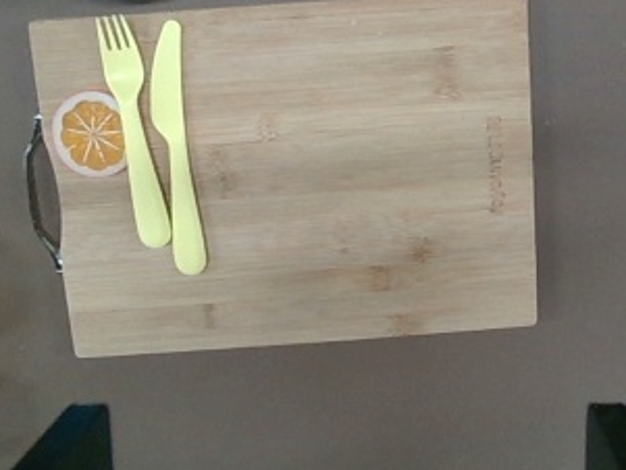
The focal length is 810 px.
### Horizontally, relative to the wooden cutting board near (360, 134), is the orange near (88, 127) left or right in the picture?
left

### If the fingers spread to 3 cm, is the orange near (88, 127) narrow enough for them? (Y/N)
N

